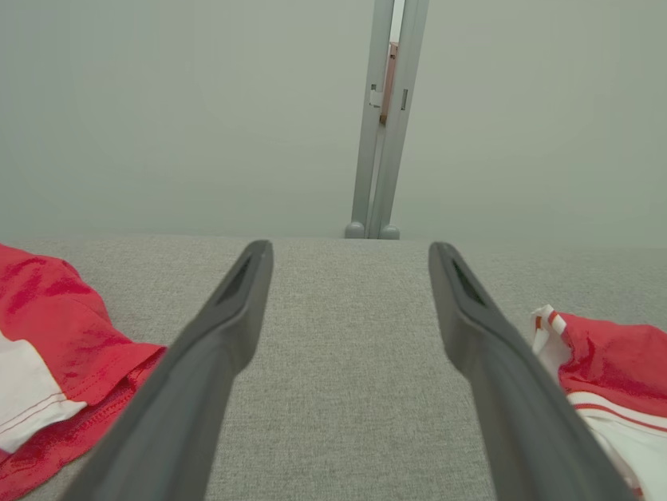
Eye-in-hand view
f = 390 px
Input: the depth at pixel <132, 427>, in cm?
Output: Depth: 6.0 centimeters.
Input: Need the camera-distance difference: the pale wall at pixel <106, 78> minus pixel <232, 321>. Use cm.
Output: Looks like 51.6 centimeters.
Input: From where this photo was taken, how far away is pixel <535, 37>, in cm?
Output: That's 63.3 centimeters.
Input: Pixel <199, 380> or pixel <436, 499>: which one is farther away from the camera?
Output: Pixel <436, 499> is the more distant one.
